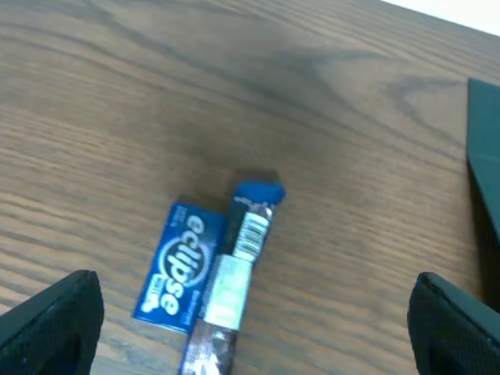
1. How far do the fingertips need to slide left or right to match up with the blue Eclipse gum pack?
Left: 0.050 m
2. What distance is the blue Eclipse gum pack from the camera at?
0.249 m
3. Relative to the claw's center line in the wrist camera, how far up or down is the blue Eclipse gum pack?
Down: 0.120 m
